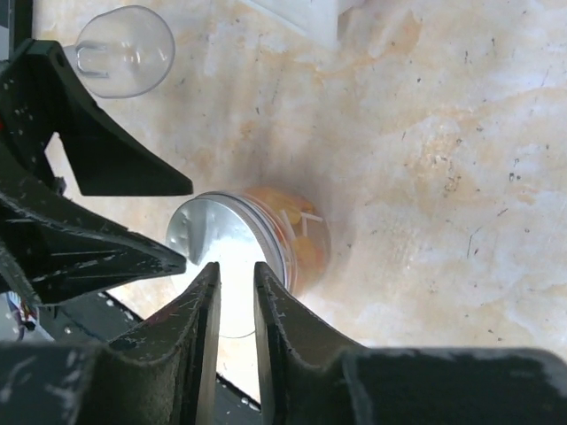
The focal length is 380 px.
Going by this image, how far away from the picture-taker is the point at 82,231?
0.565 feet

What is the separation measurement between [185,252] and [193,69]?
14.7cm

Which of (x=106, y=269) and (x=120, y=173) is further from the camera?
(x=120, y=173)

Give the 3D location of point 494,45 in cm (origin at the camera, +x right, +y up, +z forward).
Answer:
(9.8, 7.8, 18.8)

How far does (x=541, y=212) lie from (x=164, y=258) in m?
0.189

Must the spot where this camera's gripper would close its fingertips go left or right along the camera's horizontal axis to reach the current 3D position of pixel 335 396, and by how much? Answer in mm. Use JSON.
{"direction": "right", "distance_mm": 23}

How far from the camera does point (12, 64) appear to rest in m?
0.175

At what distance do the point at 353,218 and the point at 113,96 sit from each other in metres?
0.238

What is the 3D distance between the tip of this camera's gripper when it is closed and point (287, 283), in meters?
0.059

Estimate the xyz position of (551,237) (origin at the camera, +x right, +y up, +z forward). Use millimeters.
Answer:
(125, -12, 190)

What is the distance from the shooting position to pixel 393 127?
21.7 cm

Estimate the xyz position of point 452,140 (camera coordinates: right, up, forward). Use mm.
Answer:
(85, 37, 204)

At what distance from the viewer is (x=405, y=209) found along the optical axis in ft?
0.729

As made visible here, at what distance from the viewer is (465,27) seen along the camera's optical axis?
192 mm

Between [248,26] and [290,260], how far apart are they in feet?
0.521

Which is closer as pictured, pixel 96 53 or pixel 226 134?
pixel 226 134

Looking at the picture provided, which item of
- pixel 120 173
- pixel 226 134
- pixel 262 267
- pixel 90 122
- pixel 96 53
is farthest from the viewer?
pixel 96 53

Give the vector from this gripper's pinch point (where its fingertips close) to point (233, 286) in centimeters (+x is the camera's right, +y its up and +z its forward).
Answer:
(-0.9, -1.8, 5.5)

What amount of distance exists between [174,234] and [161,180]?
4.7cm

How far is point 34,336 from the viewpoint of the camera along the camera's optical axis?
504mm

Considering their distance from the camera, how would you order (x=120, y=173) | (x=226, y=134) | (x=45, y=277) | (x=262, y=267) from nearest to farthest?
1. (x=262, y=267)
2. (x=45, y=277)
3. (x=120, y=173)
4. (x=226, y=134)

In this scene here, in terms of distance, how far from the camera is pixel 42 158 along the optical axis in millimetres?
204

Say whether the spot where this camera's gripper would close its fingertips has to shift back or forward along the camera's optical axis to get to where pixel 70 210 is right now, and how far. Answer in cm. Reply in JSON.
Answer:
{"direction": "forward", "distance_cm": 2.3}

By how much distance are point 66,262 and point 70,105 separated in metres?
0.087

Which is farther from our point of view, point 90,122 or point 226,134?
point 226,134

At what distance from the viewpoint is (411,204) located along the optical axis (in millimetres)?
220

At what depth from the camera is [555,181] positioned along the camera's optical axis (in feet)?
0.609
